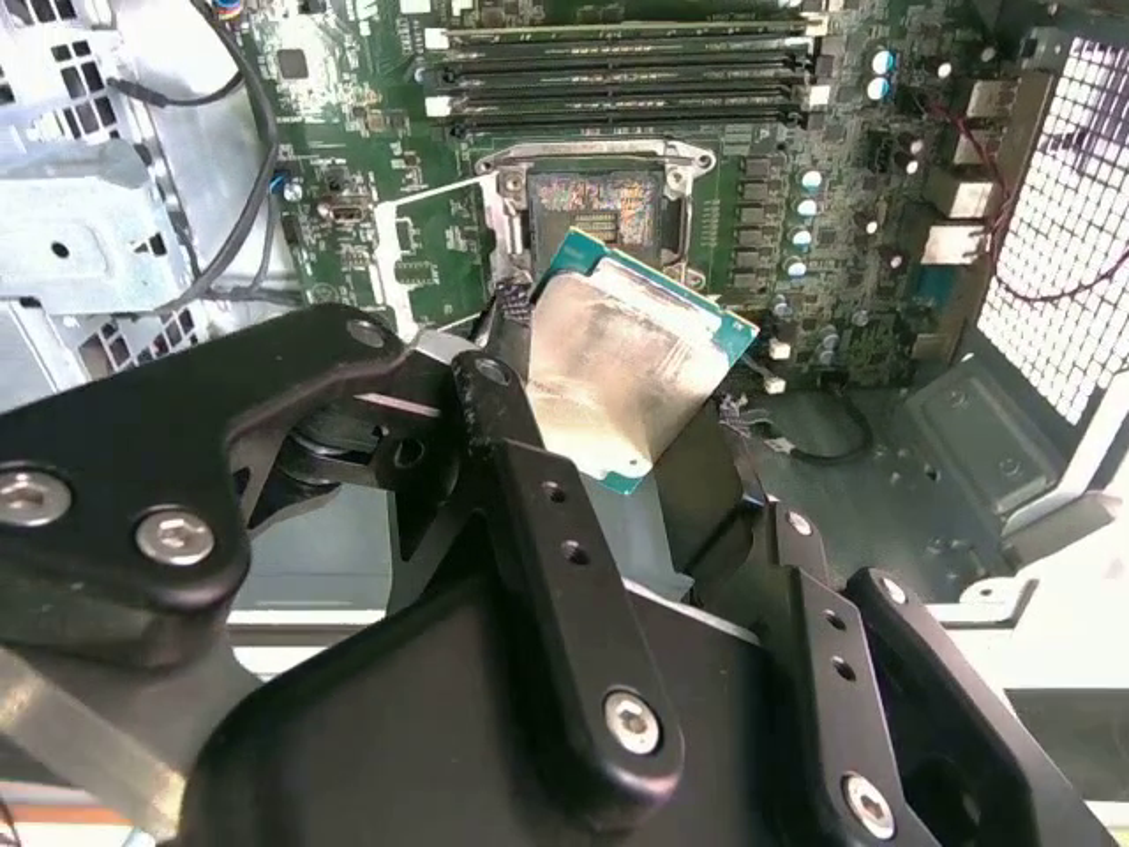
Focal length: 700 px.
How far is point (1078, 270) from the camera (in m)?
0.235
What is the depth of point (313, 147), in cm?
29.9
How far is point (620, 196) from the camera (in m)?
0.304
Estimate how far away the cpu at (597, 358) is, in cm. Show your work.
Physical size ≈ 4.0 cm
Edge pixels: (530, 321), (694, 412)
Size in the image = sqrt((694 - 530)^2 + (412 - 321)^2) = 188 px
Depth = focal length * physical size / size in the image = 700 * 4.0 / 188 = 14.9 cm
